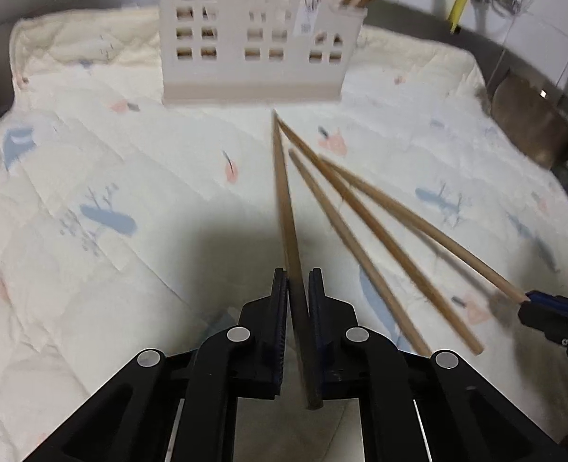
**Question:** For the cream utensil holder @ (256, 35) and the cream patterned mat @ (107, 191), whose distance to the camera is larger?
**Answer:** the cream utensil holder

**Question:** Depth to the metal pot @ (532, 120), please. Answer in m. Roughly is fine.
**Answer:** 0.28m

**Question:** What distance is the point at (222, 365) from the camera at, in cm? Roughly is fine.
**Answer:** 7cm

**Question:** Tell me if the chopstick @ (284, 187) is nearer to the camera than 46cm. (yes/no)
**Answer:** yes

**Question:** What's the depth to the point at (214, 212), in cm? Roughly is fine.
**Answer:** 18cm

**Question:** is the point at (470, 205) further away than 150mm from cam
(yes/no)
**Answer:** yes

